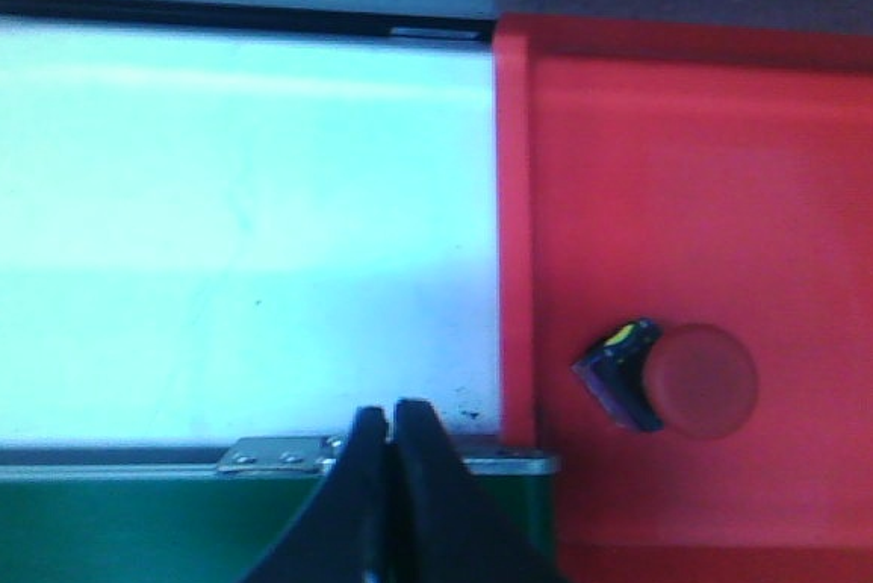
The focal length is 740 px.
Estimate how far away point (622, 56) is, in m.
0.339
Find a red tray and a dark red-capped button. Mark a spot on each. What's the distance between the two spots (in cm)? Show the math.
Red tray: pixel (692, 170), depth ≈ 33.6 cm
Dark red-capped button: pixel (698, 368), depth ≈ 24.4 cm
Gap in the image plane ≈ 8.3 cm
Depth gap = 33.6 − 24.4 = 9.2 cm
Distance = √(gap in the image plane² + depth gap²) = √(8.3² + 9.2²) = 12.4 cm
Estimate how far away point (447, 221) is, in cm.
32.5
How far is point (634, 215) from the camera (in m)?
0.331
